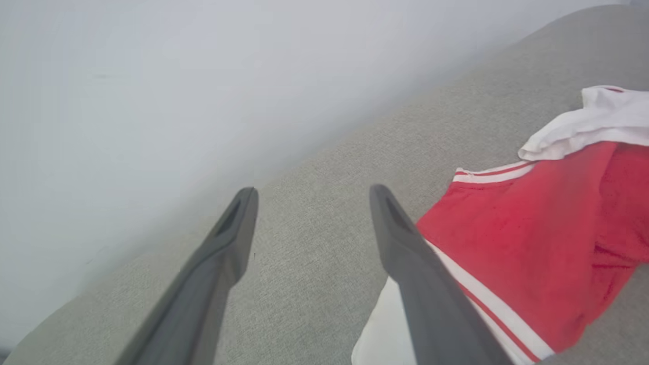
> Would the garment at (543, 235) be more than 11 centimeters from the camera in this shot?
Yes
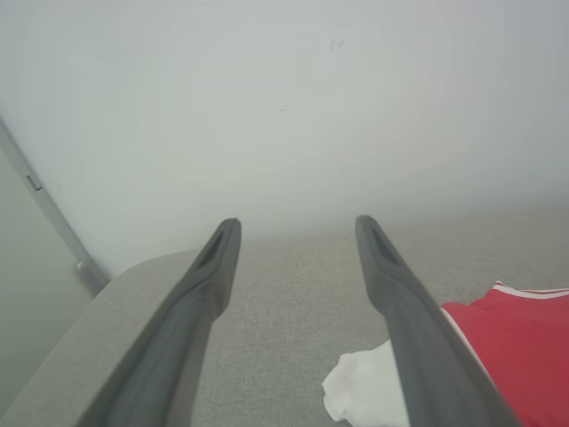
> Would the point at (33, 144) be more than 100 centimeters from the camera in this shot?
No
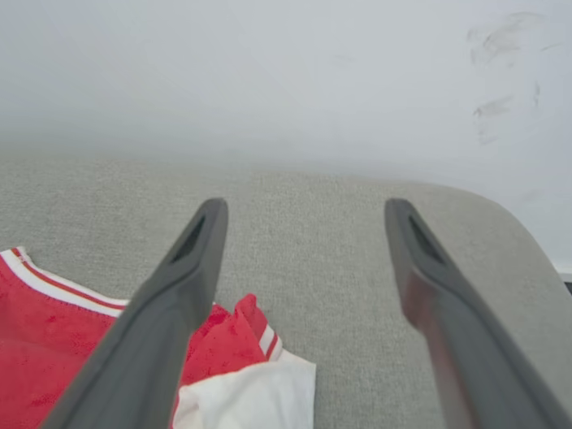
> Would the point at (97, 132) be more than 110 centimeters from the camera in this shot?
No
